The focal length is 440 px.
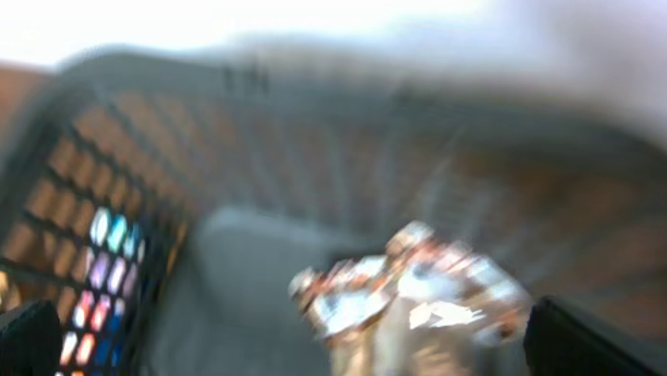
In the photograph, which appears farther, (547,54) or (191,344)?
(191,344)

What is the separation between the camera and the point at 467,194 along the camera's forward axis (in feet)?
1.055

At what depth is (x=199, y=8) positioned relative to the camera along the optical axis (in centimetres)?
45.6

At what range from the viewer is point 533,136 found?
0.241m

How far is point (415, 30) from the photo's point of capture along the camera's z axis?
42.2cm

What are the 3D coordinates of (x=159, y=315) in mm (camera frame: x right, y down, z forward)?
(-186, 136, 457)

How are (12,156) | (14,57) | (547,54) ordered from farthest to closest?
(14,57) → (547,54) → (12,156)

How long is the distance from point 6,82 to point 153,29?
0.374 metres

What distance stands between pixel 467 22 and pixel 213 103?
245mm

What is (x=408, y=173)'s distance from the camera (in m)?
0.313

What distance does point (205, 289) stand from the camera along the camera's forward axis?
478 millimetres

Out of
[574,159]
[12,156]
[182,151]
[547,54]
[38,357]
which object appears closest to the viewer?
[38,357]

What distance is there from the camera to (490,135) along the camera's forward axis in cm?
24.5

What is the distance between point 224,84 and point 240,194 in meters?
0.190

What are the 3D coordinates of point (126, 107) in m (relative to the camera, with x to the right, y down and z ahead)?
(-0.158, -0.061, 0.321)

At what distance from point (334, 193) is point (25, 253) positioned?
24.2 cm

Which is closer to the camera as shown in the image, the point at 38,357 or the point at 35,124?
the point at 38,357

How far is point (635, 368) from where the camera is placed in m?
0.071

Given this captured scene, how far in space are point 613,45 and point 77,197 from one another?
0.468 m

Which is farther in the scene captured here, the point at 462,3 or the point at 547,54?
the point at 547,54

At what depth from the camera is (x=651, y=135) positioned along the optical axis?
0.234m

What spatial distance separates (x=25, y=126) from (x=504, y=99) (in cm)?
31.1

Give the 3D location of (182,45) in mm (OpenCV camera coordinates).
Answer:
(-189, -178, 529)
